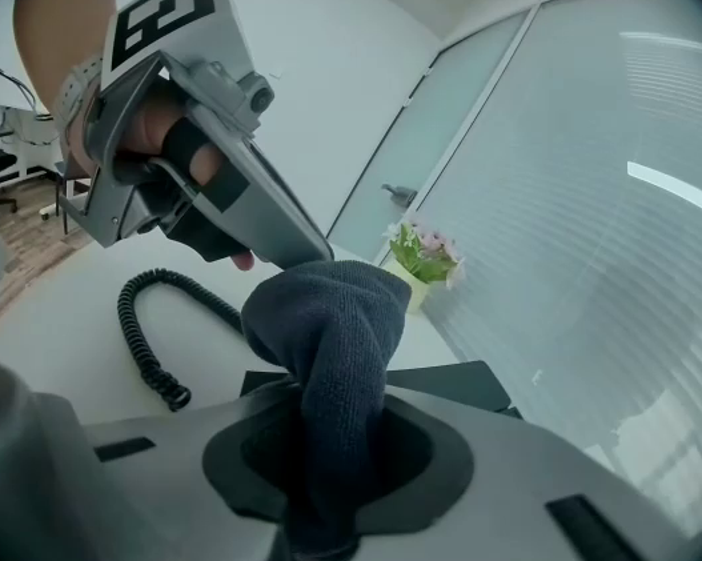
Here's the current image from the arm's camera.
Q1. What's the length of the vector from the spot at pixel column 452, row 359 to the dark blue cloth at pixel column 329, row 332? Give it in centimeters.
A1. 38.9 cm

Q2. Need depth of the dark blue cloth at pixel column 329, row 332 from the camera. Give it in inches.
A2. 2.9 in

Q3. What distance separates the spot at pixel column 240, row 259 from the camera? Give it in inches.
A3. 5.3 in

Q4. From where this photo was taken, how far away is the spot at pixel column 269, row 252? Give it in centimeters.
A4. 10.8 cm

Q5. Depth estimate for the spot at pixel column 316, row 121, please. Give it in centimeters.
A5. 117.4 cm

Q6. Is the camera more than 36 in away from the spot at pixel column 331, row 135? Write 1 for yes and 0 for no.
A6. 1

